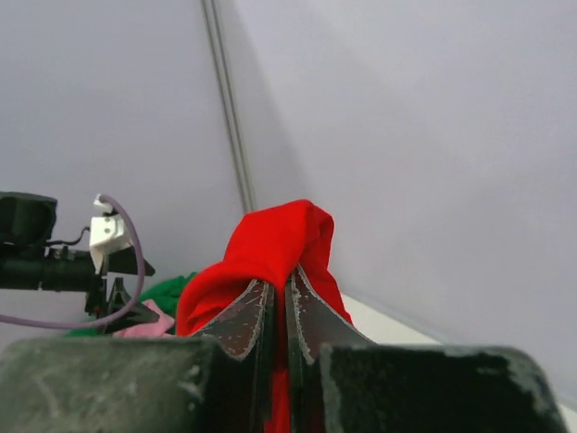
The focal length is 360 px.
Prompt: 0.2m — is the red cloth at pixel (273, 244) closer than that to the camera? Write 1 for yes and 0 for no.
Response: 1

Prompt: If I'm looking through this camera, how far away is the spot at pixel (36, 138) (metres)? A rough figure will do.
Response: approximately 0.68m

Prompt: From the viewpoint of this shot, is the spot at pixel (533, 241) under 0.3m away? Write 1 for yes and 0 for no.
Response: 0

